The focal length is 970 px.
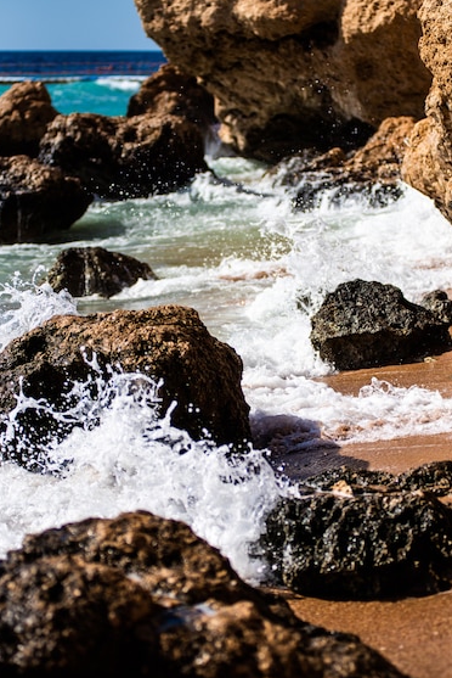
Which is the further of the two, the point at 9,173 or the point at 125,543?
the point at 9,173

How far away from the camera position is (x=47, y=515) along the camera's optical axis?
3601 millimetres

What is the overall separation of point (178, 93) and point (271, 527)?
16.4 m

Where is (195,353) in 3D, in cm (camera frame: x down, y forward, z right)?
(6, 433, -14)

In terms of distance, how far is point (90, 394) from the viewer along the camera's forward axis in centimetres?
432

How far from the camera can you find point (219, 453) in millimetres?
3609

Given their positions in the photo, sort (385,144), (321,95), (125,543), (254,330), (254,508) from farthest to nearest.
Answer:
1. (321,95)
2. (385,144)
3. (254,330)
4. (254,508)
5. (125,543)

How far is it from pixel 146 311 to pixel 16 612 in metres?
2.78

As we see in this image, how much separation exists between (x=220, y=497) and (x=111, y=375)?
1153 mm

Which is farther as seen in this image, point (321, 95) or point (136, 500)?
point (321, 95)

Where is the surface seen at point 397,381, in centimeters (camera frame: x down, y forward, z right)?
(23, 515, 91)

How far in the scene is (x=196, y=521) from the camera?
10.7 ft

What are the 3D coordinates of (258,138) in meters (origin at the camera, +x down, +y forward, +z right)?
(-3.44, 16.68, 0.55)

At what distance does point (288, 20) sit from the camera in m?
13.3

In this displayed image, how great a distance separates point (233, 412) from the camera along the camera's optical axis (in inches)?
175

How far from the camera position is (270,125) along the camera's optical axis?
53.0 ft

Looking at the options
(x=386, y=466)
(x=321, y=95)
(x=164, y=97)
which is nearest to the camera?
(x=386, y=466)

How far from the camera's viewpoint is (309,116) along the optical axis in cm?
1539

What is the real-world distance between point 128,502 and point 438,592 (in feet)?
4.08

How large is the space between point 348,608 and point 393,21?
10691 millimetres

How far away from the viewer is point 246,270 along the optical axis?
28.6 ft

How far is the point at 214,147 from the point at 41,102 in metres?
4.30

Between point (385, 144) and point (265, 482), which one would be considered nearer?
point (265, 482)
